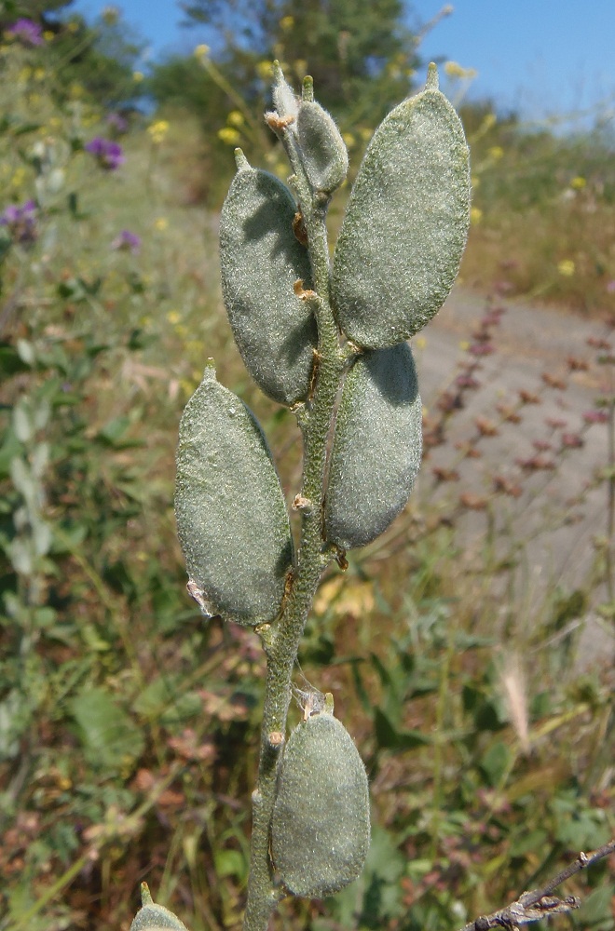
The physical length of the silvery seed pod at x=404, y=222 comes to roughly 2.4 centimeters.
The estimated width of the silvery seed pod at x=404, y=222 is 1.0 centimeters.
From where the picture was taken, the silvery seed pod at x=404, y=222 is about 10.6 centimeters away.
